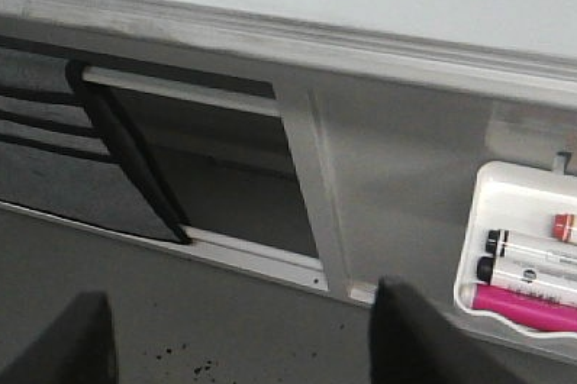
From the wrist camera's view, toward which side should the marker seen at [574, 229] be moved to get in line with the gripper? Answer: left
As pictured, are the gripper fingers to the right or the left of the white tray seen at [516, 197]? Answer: left
